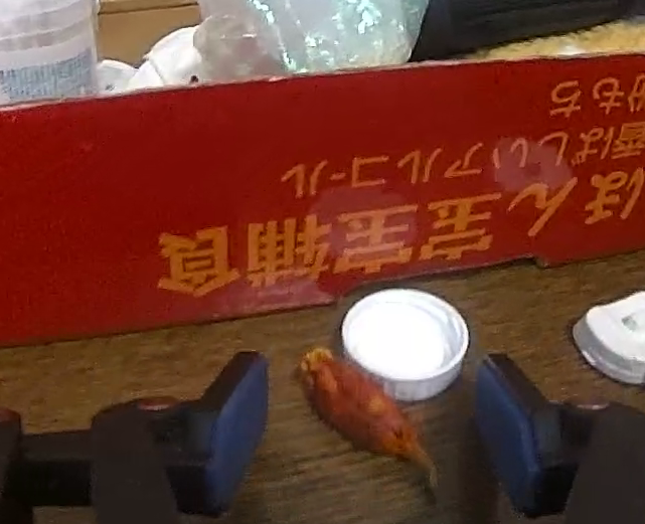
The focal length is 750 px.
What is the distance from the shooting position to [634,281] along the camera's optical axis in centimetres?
20.4

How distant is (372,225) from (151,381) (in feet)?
0.21

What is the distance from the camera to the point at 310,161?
161mm

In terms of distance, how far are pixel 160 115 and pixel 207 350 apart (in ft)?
0.21

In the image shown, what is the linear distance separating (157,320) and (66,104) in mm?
64

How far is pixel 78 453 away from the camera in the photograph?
3.91 inches

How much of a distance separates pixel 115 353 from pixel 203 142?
2.48 inches

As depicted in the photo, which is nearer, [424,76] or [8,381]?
[424,76]

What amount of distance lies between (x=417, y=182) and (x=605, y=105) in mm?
50

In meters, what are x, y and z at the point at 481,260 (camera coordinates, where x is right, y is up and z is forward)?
(0.042, 0.000, 0.197)

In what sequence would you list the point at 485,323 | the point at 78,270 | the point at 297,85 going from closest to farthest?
the point at 297,85
the point at 78,270
the point at 485,323

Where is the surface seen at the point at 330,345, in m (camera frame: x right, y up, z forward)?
(0.002, -0.021, 0.186)

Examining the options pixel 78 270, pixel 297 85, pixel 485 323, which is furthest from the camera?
pixel 485 323

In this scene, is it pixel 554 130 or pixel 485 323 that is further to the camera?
pixel 485 323

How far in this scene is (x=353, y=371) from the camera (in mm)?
167

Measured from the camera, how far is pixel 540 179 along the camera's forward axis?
0.18 meters

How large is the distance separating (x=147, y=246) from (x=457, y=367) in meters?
0.08

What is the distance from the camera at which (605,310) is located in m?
0.18

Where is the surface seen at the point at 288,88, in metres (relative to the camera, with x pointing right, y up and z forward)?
(-0.007, 0.035, 0.147)

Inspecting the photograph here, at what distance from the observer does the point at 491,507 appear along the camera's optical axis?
0.495ft

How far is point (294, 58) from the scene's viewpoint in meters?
0.18

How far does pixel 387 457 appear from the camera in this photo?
160 millimetres
